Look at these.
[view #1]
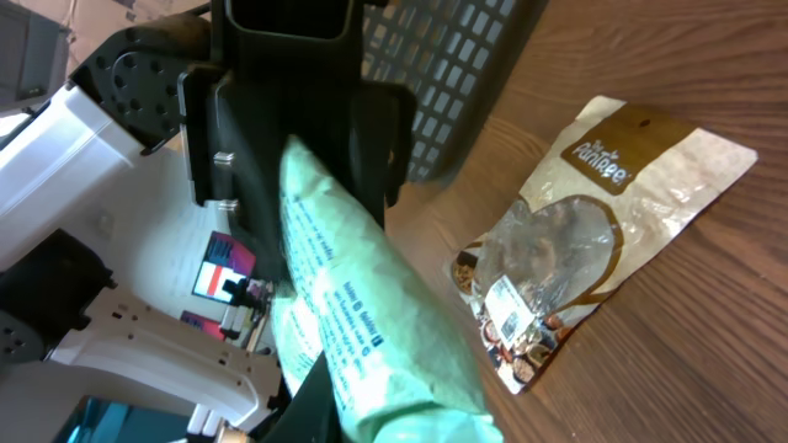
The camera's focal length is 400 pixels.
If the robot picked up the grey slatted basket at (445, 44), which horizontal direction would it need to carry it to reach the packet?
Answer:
Right.
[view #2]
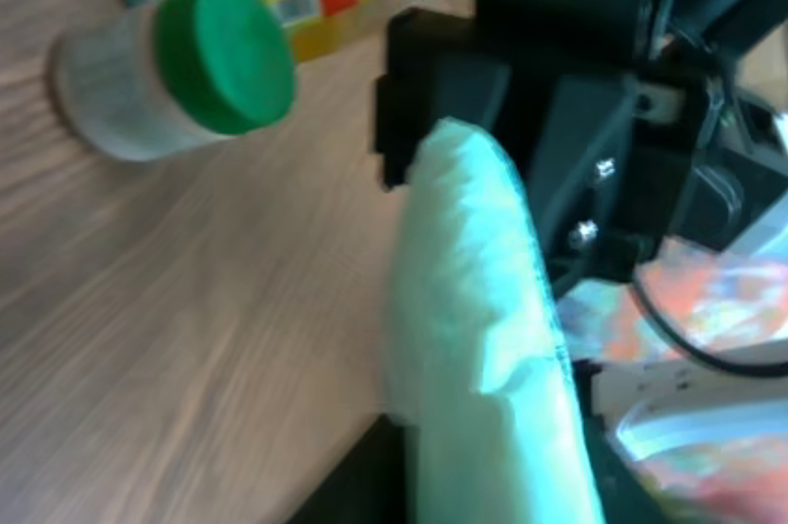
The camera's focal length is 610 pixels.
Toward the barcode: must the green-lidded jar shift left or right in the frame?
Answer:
Right.
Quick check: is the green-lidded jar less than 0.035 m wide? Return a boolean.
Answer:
False
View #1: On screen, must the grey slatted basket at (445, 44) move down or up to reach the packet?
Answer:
Down.
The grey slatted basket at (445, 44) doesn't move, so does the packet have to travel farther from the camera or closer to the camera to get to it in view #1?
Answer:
Farther.
